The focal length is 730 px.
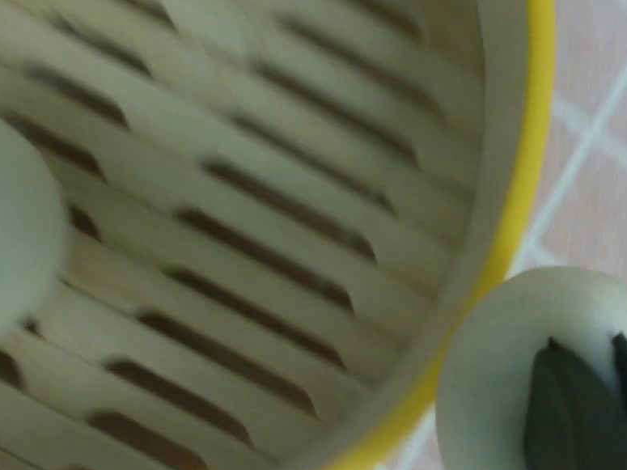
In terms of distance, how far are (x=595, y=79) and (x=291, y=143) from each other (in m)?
0.11

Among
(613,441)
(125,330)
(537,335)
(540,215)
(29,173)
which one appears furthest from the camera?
(540,215)

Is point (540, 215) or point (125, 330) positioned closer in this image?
point (125, 330)

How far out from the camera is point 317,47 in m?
0.20

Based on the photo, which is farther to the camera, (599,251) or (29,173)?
(599,251)

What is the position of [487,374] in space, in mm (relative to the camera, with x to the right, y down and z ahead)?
(26, 21, 112)

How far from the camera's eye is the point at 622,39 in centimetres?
23.8

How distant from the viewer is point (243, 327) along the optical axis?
0.19m

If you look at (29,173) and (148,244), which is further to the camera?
(148,244)

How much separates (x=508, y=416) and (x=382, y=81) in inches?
4.37

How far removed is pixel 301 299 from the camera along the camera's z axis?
0.631ft

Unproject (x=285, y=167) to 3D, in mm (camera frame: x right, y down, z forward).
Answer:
(-8, -18, 194)

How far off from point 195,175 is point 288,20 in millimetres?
49

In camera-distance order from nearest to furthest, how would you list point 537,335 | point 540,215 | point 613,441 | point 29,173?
point 613,441 < point 537,335 < point 29,173 < point 540,215

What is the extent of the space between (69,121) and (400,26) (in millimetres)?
91

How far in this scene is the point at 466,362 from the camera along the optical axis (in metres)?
0.12

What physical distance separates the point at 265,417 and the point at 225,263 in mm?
41

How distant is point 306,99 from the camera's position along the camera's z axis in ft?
0.64

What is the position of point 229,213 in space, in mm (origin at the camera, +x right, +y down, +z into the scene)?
(-22, -6, 192)

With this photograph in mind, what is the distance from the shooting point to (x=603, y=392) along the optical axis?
3.71 inches

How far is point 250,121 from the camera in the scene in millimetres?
194

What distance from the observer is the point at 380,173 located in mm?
196

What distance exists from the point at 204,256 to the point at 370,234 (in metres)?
0.04
